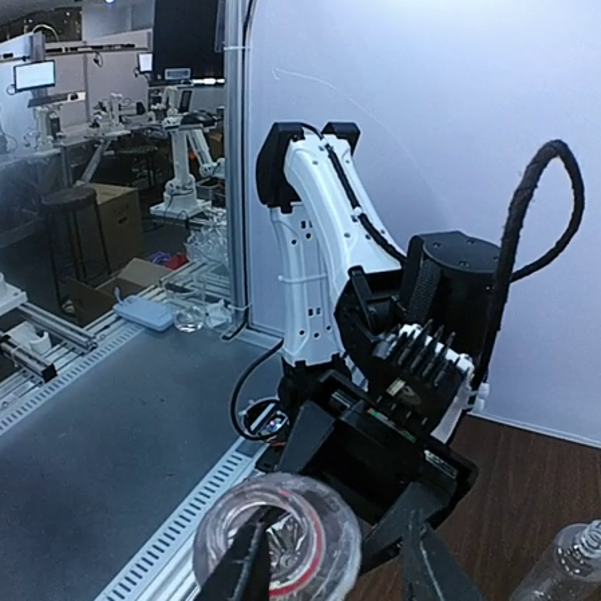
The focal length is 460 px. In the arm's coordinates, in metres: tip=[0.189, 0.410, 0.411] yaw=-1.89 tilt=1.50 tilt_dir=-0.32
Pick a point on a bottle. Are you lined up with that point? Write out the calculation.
Bottle: at (577, 564)
Where the gripper would land if lowered vertically: below the image
Gap right in the image ≈ 0.241 m
Gap up in the image ≈ 0.118 m
Image right, in the arm's axes = (cos(yaw), sin(yaw)) = (cos(-1.89), sin(-1.89)) = (-0.314, -0.949)
Image up, in the arm's axes = (-sin(yaw), cos(yaw)) = (0.949, -0.314)
Move = gap right × image right + gap up × image up = 0.241 × (-0.314, -0.949) + 0.118 × (0.949, -0.314) = (0.036, -0.266) m
Goal = tip + move = (0.189, 0.410) + (0.036, -0.266) = (0.225, 0.144) m
Distance to move = √(0.036² + (-0.266)²) = 0.268 m
Lined up (within 0.02 m)? 0.268 ≥ 0.02, so no
